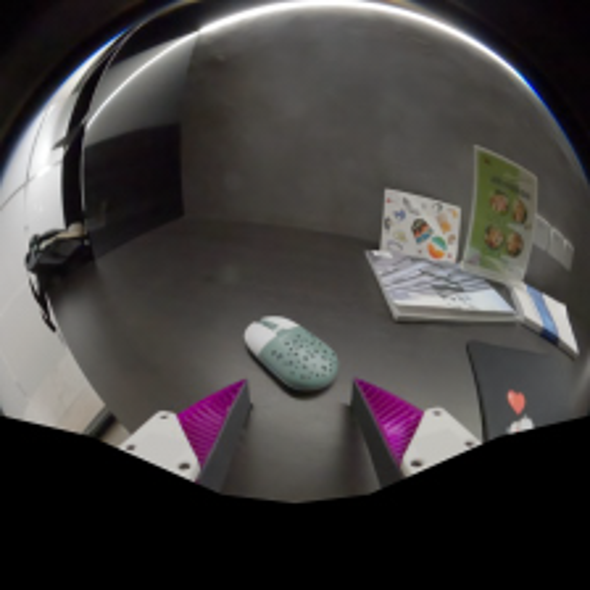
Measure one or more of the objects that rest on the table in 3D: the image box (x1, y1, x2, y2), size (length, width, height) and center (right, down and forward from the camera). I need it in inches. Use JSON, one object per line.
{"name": "green and white computer mouse", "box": [245, 316, 337, 392], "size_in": [4.0, 2.0, 1.1], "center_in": [-0.2, 2.3, 8.8]}

